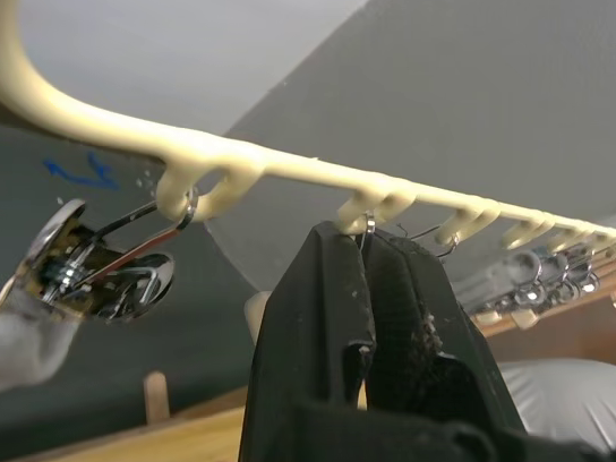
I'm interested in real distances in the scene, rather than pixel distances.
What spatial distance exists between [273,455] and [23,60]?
0.223 ft

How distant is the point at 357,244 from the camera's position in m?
0.084

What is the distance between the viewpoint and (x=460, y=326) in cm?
6.6

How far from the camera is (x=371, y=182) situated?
82mm

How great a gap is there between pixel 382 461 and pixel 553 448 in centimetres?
1.9

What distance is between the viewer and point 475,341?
6.5cm

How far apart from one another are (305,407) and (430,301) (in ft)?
0.091

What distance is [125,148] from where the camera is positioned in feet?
0.229

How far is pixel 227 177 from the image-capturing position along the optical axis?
7.5 cm

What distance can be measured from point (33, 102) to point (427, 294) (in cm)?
6.8

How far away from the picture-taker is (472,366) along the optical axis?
0.198 ft

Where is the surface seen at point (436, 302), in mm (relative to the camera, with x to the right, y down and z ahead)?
(20, 11, 68)

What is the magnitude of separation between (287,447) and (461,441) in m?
0.020

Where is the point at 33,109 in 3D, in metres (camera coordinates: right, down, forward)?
(-0.043, -0.019, 0.069)

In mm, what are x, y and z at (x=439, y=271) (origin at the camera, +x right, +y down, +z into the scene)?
(23, 7, 76)

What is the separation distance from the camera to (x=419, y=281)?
0.072 m

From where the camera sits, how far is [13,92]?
68mm

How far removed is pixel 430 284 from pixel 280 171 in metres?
0.031
